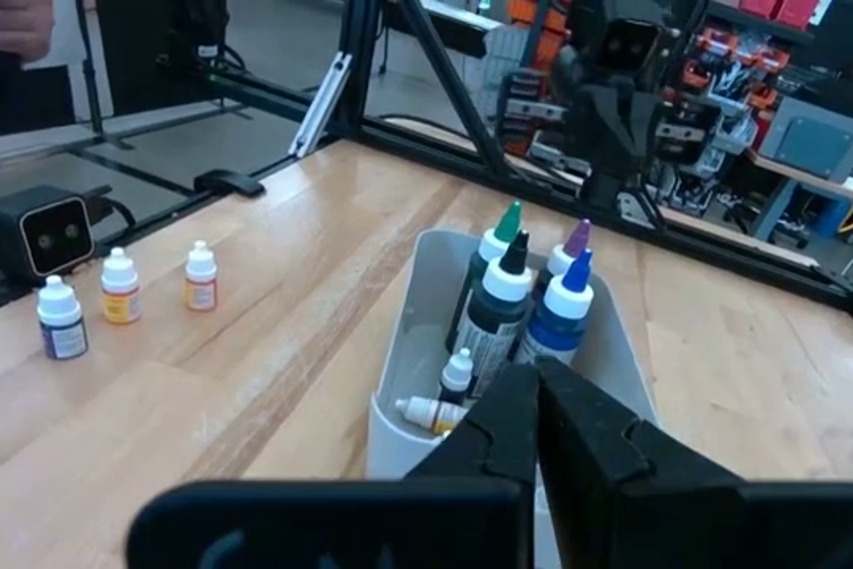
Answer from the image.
Imagine sliding the tray at pixel (398, 444) to where the white-capped bottle at pixel (202, 271) is: how far left/right, up/down and forward/back does it go, by the camera's axes? [m] Round it. left 0.15, then up 0.07, then forward 0.13
Tell me the move, in the camera's own directions (left/right, up/down, forward/back), that brings the white-capped bottle at pixel (202, 271) to where the small bottle at pixel (59, 308) is. [m] Round it. left 0.04, then down 0.02, then back 0.06
